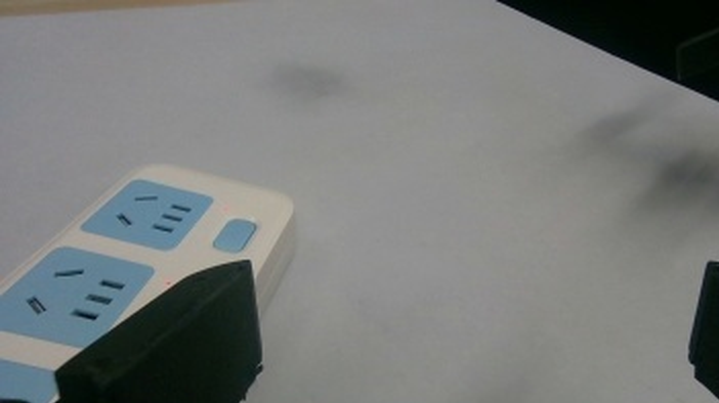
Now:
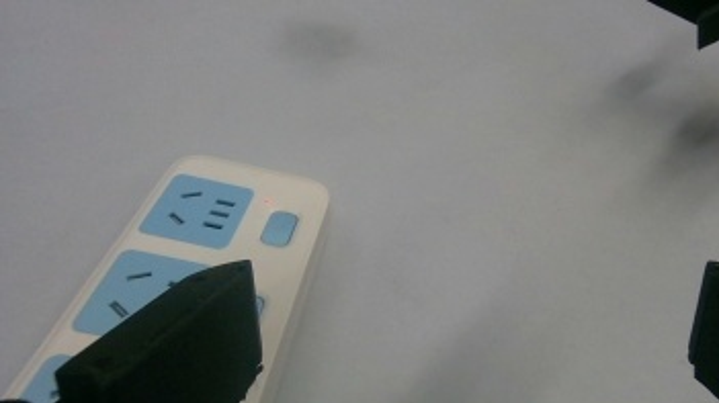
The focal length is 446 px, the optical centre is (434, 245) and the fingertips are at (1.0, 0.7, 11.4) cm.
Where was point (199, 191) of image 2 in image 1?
[155, 195]
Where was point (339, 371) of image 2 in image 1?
[289, 395]
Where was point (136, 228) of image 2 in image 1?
[77, 226]
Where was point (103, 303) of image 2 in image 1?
[19, 299]
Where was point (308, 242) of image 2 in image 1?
[264, 249]
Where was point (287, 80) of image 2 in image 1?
[270, 111]
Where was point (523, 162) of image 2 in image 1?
[502, 194]
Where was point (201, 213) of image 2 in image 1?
[153, 216]
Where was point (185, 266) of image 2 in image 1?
[123, 266]
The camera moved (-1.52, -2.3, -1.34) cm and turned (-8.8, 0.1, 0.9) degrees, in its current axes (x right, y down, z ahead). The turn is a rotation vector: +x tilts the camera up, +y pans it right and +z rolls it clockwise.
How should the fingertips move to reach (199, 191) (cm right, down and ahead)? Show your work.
Same point in image 1: (155, 195)
Lens distortion: small
Without the rotation = (155, 195) rotated by (8.8, -0.1, -0.9) degrees = (144, 128)
Parallax in y = 128 − 191 = -63 px
Pixels from centre = 128 − 245 = -117 px
Depth = (focal length × move down − pixels from centre × move ahead) ÷ parallax = (446 × (-2.3) − (-117) × (-1.34)) ÷ (-63) = (-1025.8 − 156.78) ÷ (-63) = -1182.58 ÷ (-63) = 18.8 cm
Right of the camera = (x − centre x) × depth ÷ focal length = (199 − 434) × 18.8 ÷ 446 = -9.9 cm
Down from the camera = (y − centre y) × depth ÷ focal length = (191 − 245) × 18.8 ÷ 446 = -2.3 cm
From the fingertips = (right, down, depth) − fingertips = (-9.9, -2.3, 18.8) − (1.0, 0.7, 11.4) = (-10.9, -3.0, 7.4) cm
Would the fingertips close on that exact spot? no
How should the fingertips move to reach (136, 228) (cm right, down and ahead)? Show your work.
Same point in image 1: (77, 226)
Lens distortion: small
Without the rotation = (77, 226) rotated by (8.8, -0.1, -0.9) degrees = (69, 162)
Parallax in x = 69 − 136 = -67 px
Pixels from centre = 69 − 434 = -365 px
Depth = (focal length × move right − pixels from centre × move ahead) ÷ parallax = (446 × (-1.52) − (-365) × (-1.34)) ÷ (-67) = (-677.92 − 489.1) ÷ (-67) = -1167.02 ÷ (-67) = 17.4 cm
Right of the camera = (x − centre x) × depth ÷ focal length = (136 − 434) × 17.4 ÷ 446 = -11.6 cm
Down from the camera = (y − centre y) × depth ÷ focal length = (228 − 245) × 17.4 ÷ 446 = -0.7 cm
From the fingertips = (right, down, depth) − fingertips = (-11.6, -0.7, 17.4) − (1.0, 0.7, 11.4) = (-12.6, -1.4, 6.0) cm
Would the fingertips close on that exact spot? no
